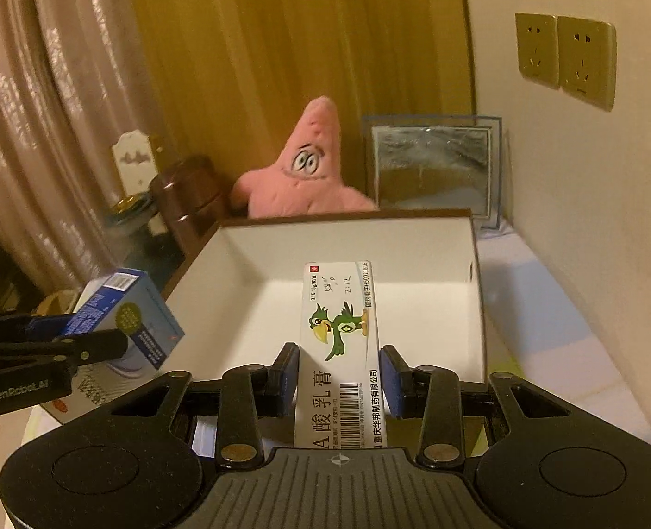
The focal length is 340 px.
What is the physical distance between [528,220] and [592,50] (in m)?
0.288

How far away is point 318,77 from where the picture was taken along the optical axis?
47.3 cm

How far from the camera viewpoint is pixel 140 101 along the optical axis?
116.3 cm

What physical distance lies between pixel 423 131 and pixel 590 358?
15.41 inches

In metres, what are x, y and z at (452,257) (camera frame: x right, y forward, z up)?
(0.157, 0.410, 0.009)

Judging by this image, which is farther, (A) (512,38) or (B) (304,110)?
(B) (304,110)

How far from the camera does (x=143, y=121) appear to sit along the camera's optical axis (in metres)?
1.207

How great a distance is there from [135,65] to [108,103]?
218 millimetres

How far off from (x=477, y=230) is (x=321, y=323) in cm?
43.9

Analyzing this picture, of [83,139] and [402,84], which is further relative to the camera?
[83,139]

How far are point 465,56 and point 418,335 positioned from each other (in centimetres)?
44.6

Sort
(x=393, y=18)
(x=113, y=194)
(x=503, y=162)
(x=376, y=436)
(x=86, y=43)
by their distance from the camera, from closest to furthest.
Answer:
(x=376, y=436), (x=393, y=18), (x=503, y=162), (x=86, y=43), (x=113, y=194)

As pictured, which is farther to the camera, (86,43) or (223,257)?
(86,43)

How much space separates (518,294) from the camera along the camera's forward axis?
40.2 cm

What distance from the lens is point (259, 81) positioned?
1.533 feet

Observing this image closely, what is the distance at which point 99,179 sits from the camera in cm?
132.5

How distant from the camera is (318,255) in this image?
46.5 centimetres

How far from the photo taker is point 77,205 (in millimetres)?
1370

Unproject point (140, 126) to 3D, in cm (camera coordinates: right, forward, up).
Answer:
(-76.9, 120.4, 56.8)

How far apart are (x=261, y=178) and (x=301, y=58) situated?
7.72 inches

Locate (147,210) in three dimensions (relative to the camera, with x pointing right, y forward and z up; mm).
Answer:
(-284, 497, 86)

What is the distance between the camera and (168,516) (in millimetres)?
38

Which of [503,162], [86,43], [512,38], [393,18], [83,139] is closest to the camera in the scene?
[512,38]
